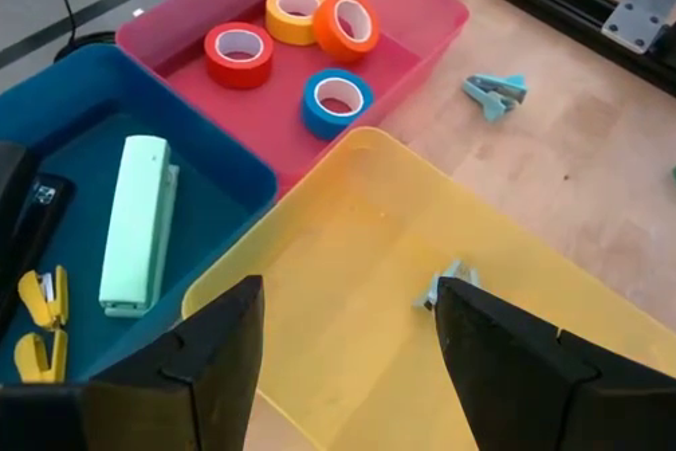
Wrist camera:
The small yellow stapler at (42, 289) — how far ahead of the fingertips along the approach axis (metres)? around 0.14 m
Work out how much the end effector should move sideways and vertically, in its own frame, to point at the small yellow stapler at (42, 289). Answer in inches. left by 7 in / down by 3 in
